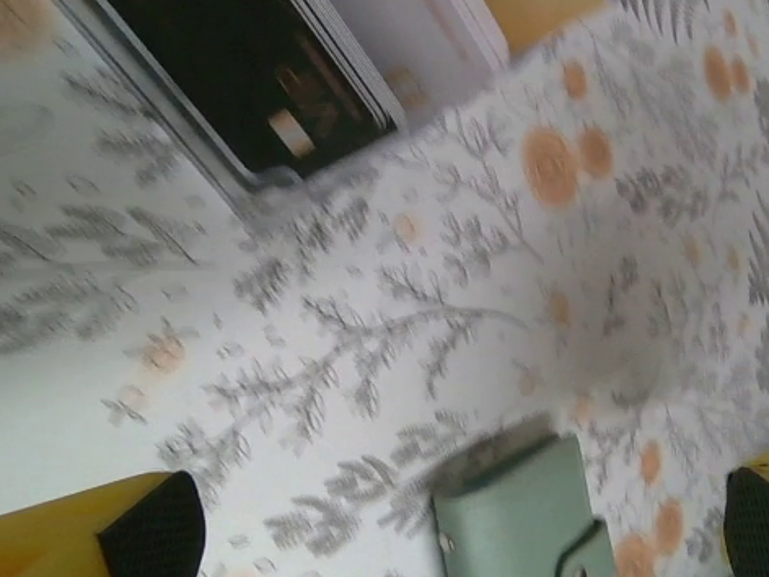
Swinging the camera left or right would put the green card holder near (528,550) farther from the centre of view. Which is it?
left
If we cropped this photo down to only its left half, would the green card holder near (528,550) still be in it?
no
